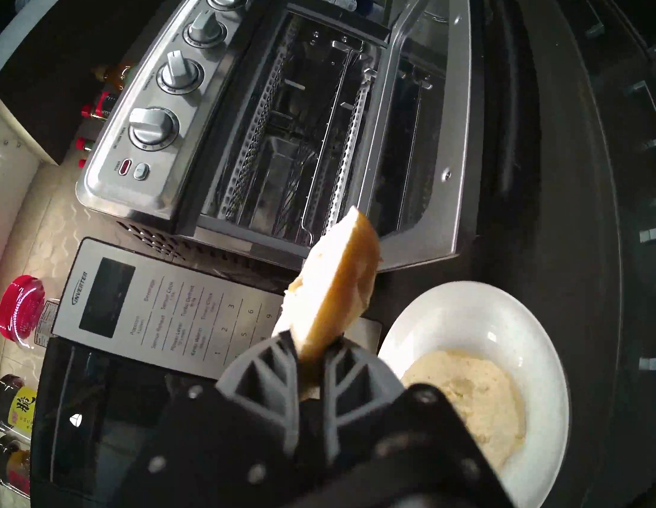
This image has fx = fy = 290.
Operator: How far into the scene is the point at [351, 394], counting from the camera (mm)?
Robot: 80mm, roughly.
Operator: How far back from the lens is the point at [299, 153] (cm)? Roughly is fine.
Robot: Looks like 66cm.
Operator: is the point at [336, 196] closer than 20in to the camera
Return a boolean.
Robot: true
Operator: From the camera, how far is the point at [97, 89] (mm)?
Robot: The point at [97, 89] sits about 547mm away.
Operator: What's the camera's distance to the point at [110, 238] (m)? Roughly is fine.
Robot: The point at [110, 238] sits about 0.55m away.
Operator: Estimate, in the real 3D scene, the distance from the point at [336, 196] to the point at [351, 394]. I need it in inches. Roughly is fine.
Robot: I get 11in.
